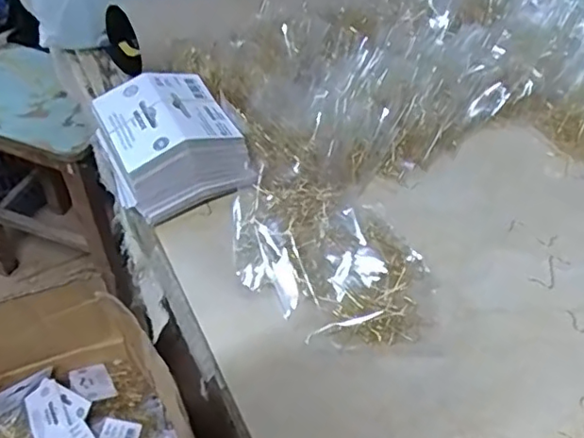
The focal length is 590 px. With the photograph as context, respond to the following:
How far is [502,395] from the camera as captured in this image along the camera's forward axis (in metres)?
0.393

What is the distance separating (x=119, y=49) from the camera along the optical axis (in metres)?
0.644

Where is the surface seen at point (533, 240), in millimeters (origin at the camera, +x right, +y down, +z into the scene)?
(200, 18, 491)

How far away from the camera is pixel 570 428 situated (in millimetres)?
380

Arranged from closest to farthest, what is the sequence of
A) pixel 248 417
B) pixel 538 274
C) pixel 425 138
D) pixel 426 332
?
pixel 248 417 < pixel 426 332 < pixel 538 274 < pixel 425 138

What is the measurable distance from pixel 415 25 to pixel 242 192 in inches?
11.09

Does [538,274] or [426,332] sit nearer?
[426,332]

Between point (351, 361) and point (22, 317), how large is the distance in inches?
21.63

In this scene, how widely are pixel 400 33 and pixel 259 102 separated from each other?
184mm

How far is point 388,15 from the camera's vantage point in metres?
0.625

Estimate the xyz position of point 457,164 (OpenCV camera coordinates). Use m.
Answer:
(0.154, -0.051, 0.552)

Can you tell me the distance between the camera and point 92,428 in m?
0.788

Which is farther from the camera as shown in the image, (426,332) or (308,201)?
(308,201)

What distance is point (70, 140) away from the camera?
964 mm

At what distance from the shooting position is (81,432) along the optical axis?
2.551 feet

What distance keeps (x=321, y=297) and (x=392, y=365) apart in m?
0.069

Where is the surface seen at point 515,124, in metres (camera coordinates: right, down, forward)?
(0.224, -0.095, 0.593)

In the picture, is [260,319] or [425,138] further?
[425,138]

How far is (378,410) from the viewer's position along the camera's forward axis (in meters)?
0.382

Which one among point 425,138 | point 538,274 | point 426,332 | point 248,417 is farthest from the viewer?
point 425,138

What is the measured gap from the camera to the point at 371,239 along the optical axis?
45.5cm

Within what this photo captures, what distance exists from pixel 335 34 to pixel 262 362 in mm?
347

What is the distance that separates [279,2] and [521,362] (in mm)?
423
